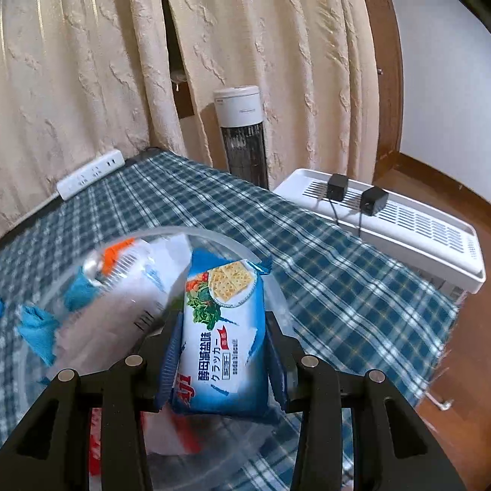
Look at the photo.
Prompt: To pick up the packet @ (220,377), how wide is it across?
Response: My estimate is 3.9 centimetres.

